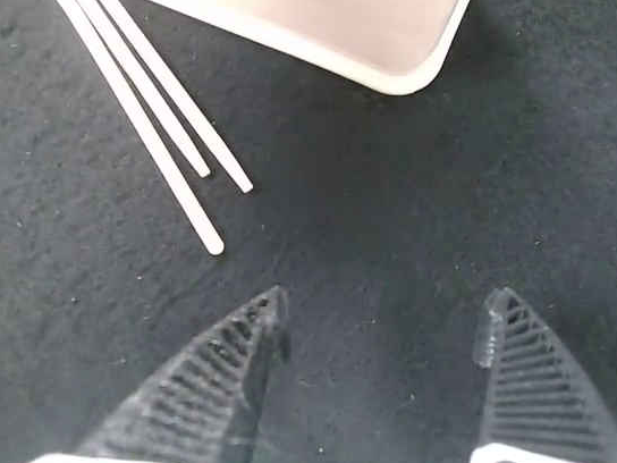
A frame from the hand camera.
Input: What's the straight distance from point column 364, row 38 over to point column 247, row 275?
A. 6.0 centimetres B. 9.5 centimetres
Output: B
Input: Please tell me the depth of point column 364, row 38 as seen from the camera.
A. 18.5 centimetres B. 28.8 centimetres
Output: A
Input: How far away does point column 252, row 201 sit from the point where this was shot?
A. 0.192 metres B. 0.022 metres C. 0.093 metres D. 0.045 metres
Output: A
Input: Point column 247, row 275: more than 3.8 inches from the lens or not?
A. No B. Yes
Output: B
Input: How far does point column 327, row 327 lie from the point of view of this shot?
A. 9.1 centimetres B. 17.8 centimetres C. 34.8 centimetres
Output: B
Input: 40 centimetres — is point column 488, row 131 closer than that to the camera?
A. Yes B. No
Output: A
